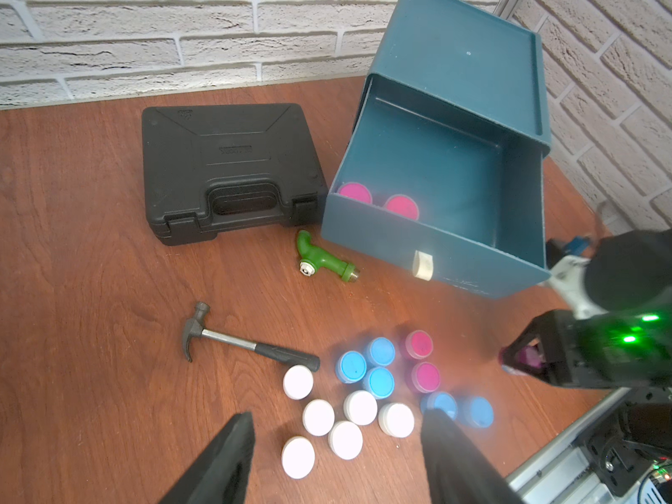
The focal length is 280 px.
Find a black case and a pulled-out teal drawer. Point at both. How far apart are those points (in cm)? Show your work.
Black case: pixel (227, 166), depth ≈ 38.6 cm
Pulled-out teal drawer: pixel (436, 261), depth ≈ 24.1 cm
Offset across the image ≈ 26.5 cm
Depth offset = 38.6 - 24.1 = 14.5 cm
Distance = sqrt(offset across the image^2 + depth offset^2) = sqrt(26.5^2 + 14.5^2) = 30.2 cm
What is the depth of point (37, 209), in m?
0.382
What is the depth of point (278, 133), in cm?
42.5
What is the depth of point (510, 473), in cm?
36.1
